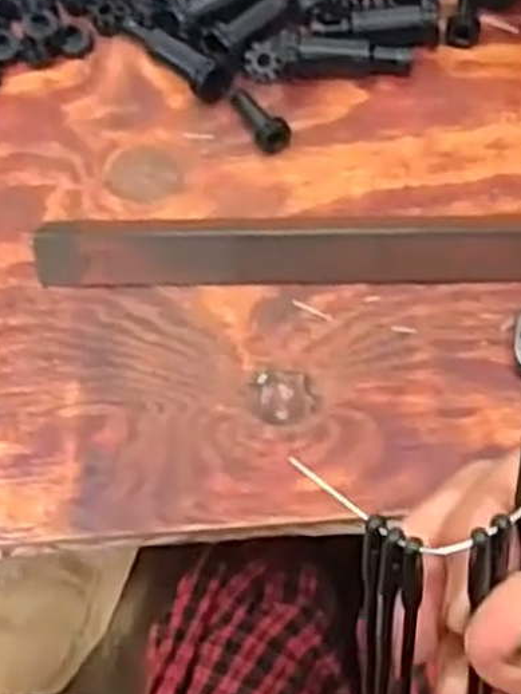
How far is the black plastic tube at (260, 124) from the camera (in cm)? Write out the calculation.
Edge pixels: (234, 87), (284, 149)
Physical span: about 4.0 cm
Span in the image = sqrt((284 - 234)^2 + (149 - 87)^2) = 80 px
Focal length: about 970 px
Depth = focal length * physical span / span in the image = 970 * 4.0 / 80 = 48.5 cm
